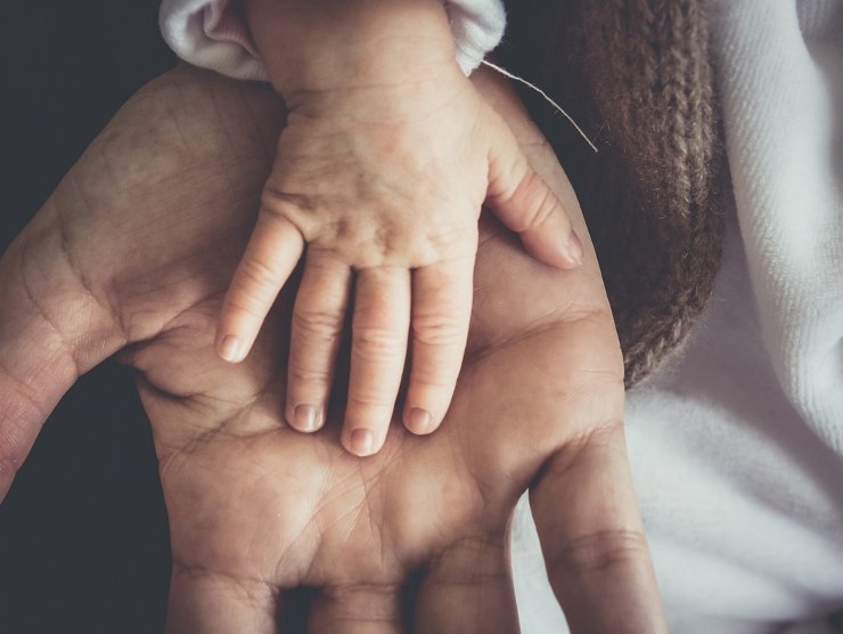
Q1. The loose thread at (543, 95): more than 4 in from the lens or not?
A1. Yes

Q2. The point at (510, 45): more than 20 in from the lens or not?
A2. No

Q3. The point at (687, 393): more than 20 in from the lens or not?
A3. No

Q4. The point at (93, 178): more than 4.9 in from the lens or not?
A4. Yes

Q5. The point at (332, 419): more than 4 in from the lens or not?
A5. Yes

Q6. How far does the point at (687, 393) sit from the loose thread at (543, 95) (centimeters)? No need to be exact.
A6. Roughly 7 cm in a straight line.

